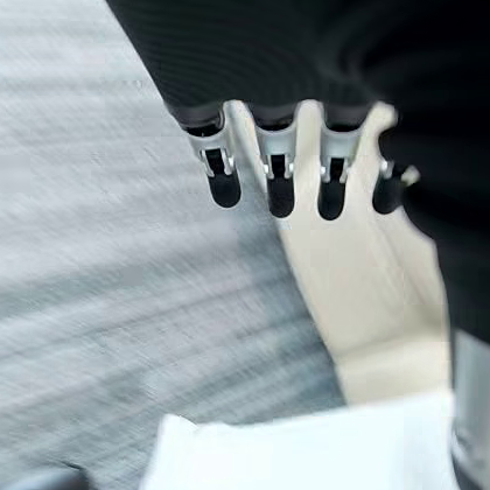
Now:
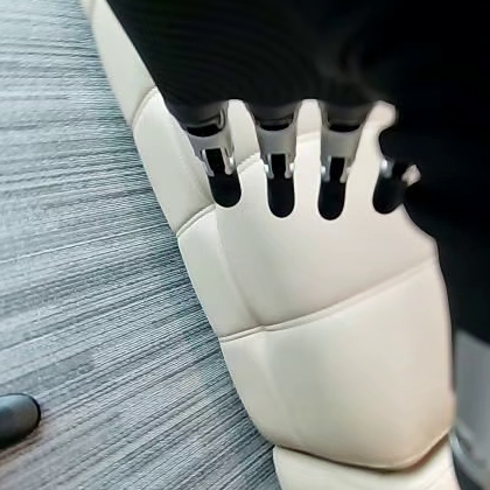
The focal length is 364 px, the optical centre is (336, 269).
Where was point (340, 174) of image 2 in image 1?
on the gripper
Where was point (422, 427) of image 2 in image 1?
out of view
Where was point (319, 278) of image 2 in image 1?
out of view
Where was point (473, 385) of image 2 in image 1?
on the gripper
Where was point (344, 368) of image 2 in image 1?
out of view
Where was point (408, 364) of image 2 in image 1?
out of view
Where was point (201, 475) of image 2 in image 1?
out of view
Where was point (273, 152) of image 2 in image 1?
on the gripper
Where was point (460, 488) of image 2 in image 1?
on the gripper
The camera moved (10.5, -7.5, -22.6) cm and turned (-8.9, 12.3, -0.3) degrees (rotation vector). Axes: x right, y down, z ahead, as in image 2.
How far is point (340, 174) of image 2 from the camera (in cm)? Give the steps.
In image 1: it moves with the camera, so can't triangulate
Depth ≈ 14.5 cm
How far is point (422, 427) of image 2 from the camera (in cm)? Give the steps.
In image 1: out of view, so can't triangulate
Depth ≈ 40.3 cm
